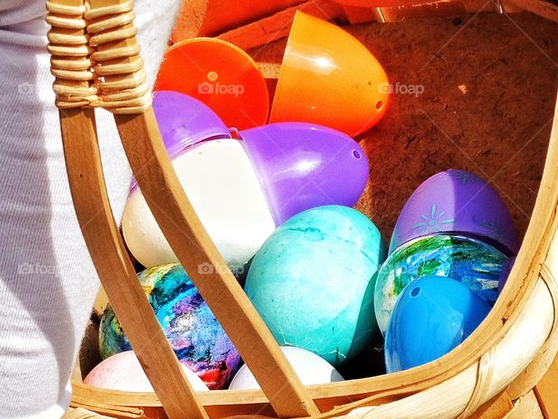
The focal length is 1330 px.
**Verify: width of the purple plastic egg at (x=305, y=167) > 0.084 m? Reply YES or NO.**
NO.

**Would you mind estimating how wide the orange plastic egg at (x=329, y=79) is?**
Approximately 0.043 m.

